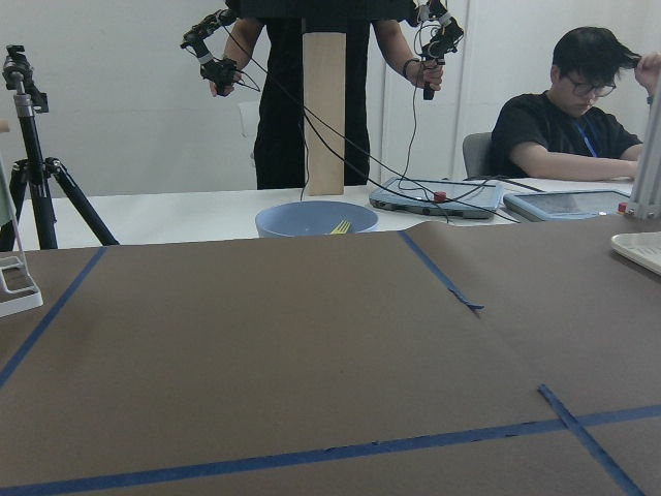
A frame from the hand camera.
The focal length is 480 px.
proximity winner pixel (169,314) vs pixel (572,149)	Pixel (169,314)
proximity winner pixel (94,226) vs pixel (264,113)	Pixel (94,226)
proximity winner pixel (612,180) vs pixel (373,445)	Pixel (373,445)
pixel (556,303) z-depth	48 centimetres
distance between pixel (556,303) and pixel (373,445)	28 centimetres
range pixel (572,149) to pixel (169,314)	148 centimetres
